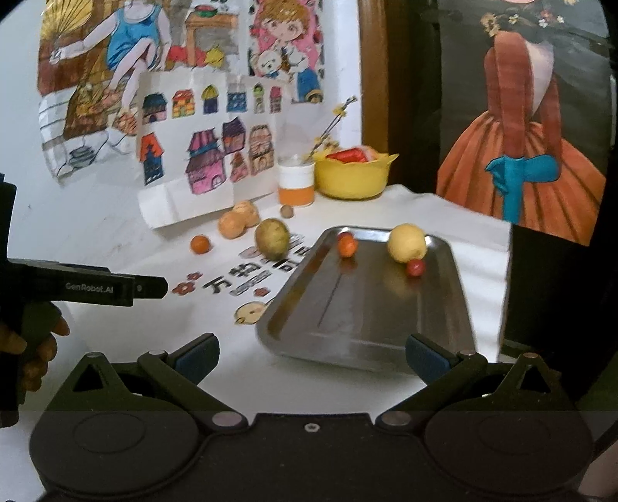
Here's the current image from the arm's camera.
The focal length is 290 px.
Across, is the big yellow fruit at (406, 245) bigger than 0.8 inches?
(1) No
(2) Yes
(2) Yes
